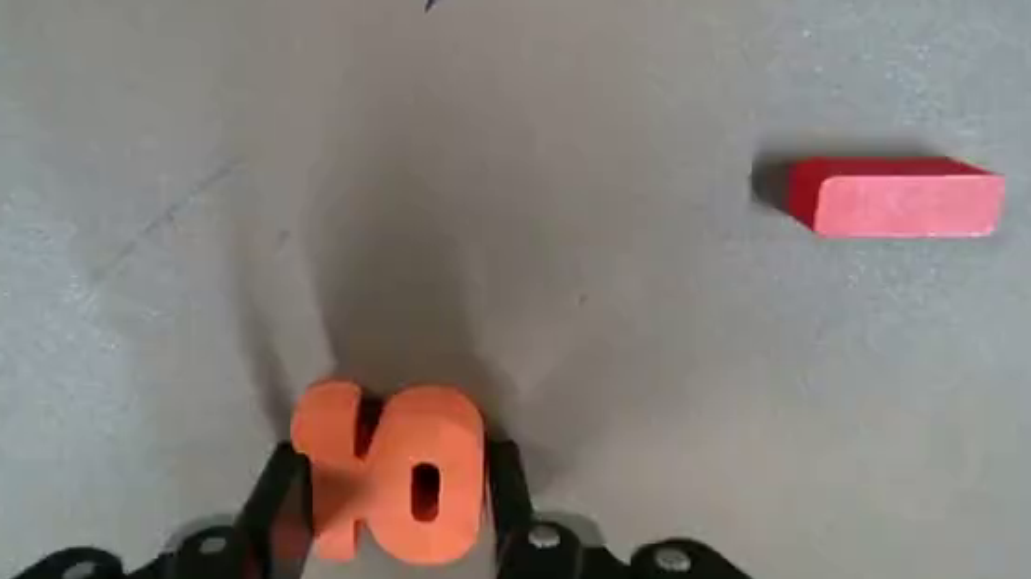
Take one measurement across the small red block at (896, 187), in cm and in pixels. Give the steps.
Actual size ≈ 1.5 cm
Opposite edges: (896, 159), (896, 237)
Size in the image = 237 − 159 = 78 px
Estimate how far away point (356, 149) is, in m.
0.140
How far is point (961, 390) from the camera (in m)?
0.149
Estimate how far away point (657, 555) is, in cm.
10.2
